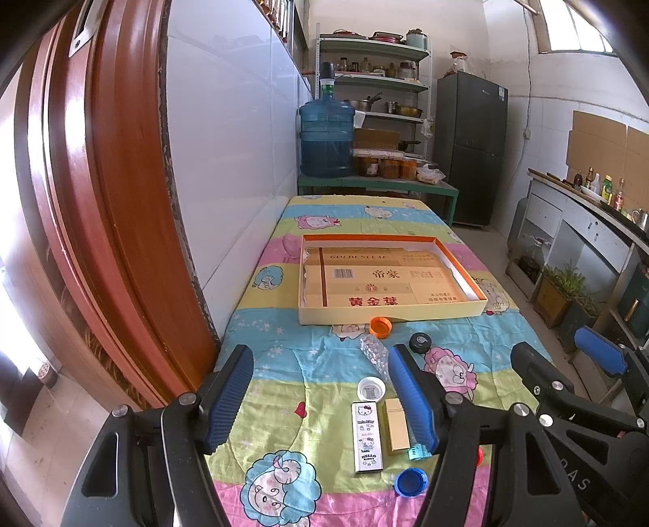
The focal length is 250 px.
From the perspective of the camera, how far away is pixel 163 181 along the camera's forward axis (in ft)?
0.604

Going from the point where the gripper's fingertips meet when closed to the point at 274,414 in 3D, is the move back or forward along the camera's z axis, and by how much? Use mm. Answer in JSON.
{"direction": "forward", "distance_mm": 102}

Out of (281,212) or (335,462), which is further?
(281,212)

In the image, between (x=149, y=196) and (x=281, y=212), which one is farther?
(x=281, y=212)

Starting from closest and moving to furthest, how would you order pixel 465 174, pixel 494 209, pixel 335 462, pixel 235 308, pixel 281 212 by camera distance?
pixel 335 462 < pixel 235 308 < pixel 281 212 < pixel 465 174 < pixel 494 209

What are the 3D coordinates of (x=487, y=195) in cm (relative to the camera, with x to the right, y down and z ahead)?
(156.8, -82.6, 187.4)

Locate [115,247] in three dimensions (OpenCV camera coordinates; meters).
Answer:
(-0.162, -0.028, 0.145)

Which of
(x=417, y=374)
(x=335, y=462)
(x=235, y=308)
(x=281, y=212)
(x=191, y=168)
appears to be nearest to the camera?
(x=417, y=374)

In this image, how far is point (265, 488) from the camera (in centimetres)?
16.4

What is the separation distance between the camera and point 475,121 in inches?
58.14

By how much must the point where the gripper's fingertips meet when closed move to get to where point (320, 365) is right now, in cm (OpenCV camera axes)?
(-0.1, 6.4, 15.5)

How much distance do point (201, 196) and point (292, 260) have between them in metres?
0.251

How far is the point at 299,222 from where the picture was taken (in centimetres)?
65.3

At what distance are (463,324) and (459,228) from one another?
6.851 feet

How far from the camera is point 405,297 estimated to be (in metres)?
0.390

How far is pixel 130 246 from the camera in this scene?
15.6 cm

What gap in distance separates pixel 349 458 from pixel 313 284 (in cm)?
27.8

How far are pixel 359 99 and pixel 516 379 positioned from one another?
2488 mm

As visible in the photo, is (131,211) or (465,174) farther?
(465,174)

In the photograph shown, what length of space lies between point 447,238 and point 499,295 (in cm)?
24.2

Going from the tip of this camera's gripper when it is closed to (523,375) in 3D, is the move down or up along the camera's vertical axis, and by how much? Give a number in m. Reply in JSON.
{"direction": "down", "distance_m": 0.019}

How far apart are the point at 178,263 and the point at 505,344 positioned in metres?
0.452

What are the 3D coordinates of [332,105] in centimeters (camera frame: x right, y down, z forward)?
(5.1, -80.3, 91.8)

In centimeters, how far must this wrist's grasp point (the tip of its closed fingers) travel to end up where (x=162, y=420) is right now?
8.8

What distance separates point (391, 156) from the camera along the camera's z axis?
3.550ft

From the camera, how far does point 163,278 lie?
205 millimetres

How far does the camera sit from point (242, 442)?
0.202 meters
